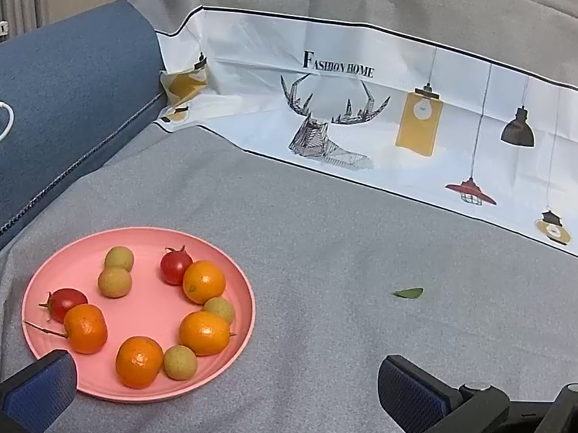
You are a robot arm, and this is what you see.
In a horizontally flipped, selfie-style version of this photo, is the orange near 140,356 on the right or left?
right
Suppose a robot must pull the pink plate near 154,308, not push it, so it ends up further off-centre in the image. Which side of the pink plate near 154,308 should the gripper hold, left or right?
left
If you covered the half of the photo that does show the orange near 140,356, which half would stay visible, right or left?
right
